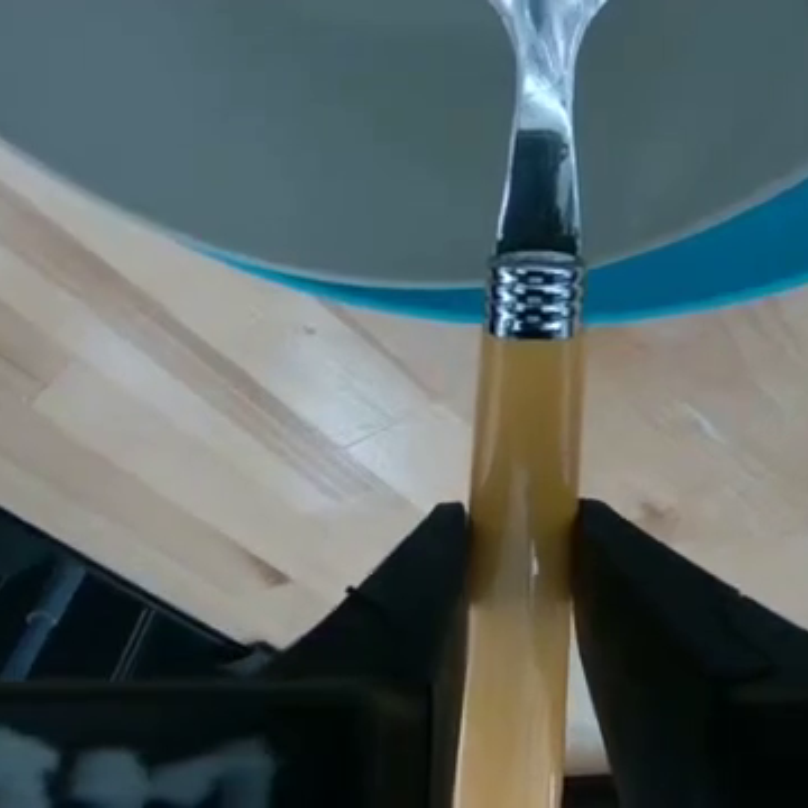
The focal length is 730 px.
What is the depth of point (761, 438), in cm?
21.8
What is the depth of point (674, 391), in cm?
21.0
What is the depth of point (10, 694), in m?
0.035
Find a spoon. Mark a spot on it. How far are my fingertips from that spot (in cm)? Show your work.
Where the fingertips would meet: at (519, 532), depth ≈ 10.9 cm
Spoon: at (530, 351), depth ≈ 9.3 cm
Forward = object depth - fingertip depth = 9.3 - 10.9 = -1.6 cm
Right of the fingertips ≈ 0.0 cm
Down from the fingertips ≈ -2.6 cm
Distance = √(forward² + right² + down²) = √((-1.6)² + 0.0² + (-2.6)²) = 3.1 cm
